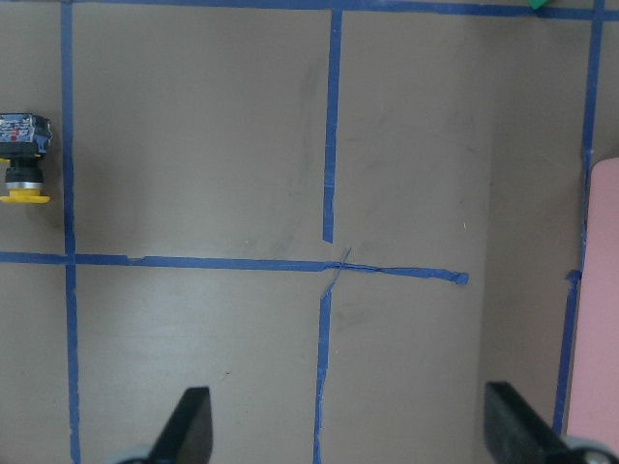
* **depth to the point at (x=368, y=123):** 0.407 metres
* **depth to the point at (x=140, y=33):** 0.397 metres
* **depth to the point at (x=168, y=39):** 0.398 metres
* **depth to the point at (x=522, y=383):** 0.436 metres
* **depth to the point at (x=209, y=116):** 0.406 metres
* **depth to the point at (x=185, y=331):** 0.429 metres
